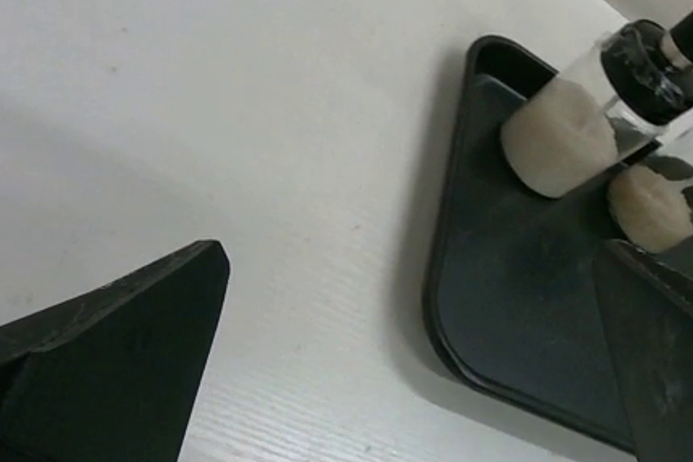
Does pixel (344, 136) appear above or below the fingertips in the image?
Above.
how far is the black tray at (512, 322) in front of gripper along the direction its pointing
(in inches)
3.0 in.
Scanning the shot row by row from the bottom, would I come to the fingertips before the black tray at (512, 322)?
No.
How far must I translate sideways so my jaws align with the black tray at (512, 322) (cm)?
Right by 5.0 cm.
